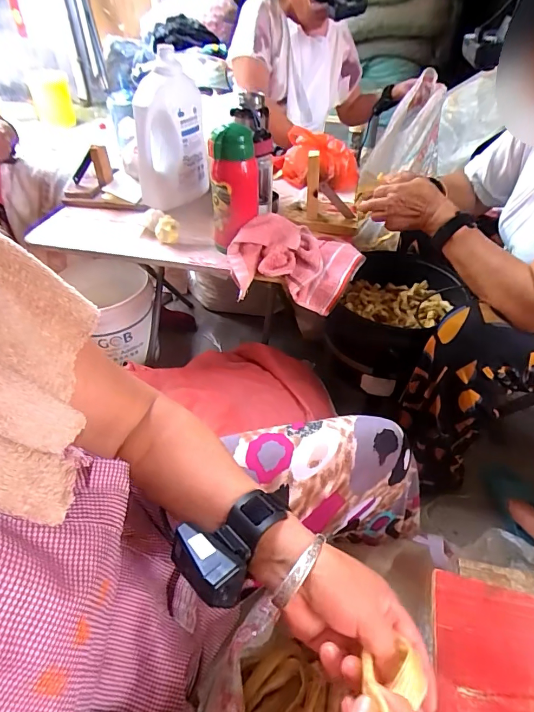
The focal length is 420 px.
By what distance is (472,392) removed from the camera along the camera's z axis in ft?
2.265

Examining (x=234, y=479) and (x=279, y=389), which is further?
(x=279, y=389)

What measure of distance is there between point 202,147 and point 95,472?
2.523 feet

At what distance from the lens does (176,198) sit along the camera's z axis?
863 mm

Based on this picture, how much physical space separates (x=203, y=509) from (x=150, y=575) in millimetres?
76

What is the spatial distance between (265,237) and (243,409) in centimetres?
33.4

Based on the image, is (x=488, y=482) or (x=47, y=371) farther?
(x=488, y=482)

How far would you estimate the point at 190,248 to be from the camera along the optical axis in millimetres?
781

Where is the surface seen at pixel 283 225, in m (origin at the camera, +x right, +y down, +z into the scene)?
(0.029, -0.232, 0.739)

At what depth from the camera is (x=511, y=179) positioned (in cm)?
84.6

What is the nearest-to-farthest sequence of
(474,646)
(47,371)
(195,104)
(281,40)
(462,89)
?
(47,371) < (474,646) < (195,104) < (281,40) < (462,89)

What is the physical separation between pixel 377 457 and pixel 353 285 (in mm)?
609

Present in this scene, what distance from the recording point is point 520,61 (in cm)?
191.2

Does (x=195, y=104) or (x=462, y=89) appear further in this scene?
(x=462, y=89)

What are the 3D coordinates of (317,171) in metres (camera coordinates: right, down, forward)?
(0.092, -0.339, 0.765)

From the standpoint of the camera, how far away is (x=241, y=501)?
343 millimetres

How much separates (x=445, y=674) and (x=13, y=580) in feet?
1.088

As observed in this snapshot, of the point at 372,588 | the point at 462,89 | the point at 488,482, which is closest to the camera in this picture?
the point at 372,588

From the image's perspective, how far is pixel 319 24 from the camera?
1.134m

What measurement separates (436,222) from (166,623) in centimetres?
66.6

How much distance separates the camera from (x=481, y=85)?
2.221m

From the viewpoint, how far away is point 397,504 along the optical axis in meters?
0.555

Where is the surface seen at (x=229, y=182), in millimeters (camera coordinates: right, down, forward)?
(-62, -289, 694)
